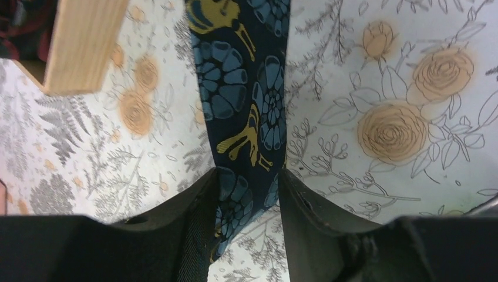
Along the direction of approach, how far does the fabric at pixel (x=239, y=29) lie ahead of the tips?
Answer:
0.040 m
